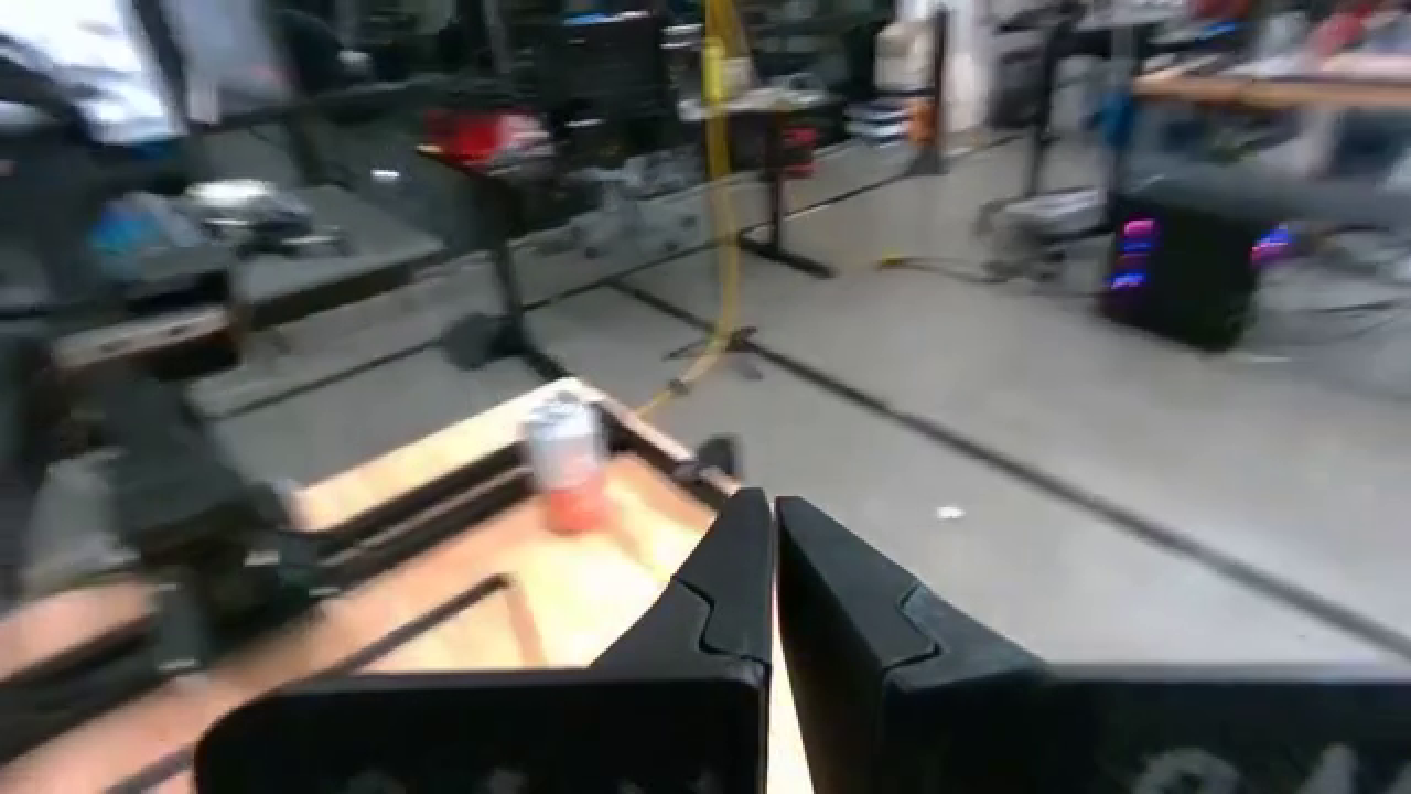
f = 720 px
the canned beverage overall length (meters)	0.129
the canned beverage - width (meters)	0.066
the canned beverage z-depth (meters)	0.616
